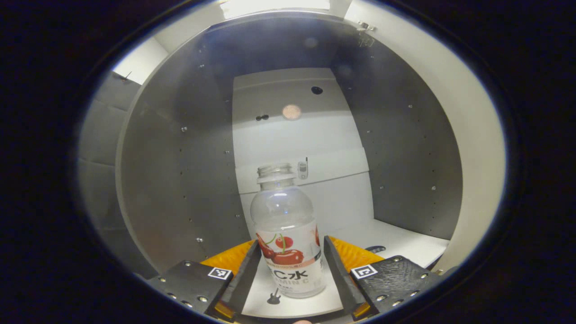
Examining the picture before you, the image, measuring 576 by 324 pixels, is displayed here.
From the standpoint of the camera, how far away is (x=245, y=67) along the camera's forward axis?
14.65 inches

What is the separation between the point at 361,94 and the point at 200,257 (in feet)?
1.659

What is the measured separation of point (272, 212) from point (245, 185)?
10.71 inches

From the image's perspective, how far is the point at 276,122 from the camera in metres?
0.397

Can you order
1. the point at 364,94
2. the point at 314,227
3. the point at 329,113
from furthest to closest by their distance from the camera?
the point at 329,113 → the point at 364,94 → the point at 314,227

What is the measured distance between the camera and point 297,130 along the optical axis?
15.56 inches

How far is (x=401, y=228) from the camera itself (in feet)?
0.776

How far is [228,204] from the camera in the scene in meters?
0.275

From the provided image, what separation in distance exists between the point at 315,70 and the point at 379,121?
330 millimetres

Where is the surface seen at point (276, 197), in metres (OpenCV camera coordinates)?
(-0.010, 0.033, 0.124)

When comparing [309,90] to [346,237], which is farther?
[309,90]

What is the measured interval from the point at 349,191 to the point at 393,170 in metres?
0.150

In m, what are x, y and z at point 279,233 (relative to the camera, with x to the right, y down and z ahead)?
(-0.007, 0.069, 0.113)

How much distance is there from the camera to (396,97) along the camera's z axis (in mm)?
193

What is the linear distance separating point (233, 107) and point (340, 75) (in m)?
0.372

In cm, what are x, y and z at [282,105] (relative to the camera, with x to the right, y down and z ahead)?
(-1.5, -20.2, 40.2)

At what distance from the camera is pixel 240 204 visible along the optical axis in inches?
13.63

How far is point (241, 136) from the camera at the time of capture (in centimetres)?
39.3

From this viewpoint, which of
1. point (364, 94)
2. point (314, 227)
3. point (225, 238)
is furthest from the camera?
point (364, 94)

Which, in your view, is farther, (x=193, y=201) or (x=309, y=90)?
(x=309, y=90)

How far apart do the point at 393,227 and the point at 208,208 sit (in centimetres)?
41.7

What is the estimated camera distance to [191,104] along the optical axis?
0.173 metres
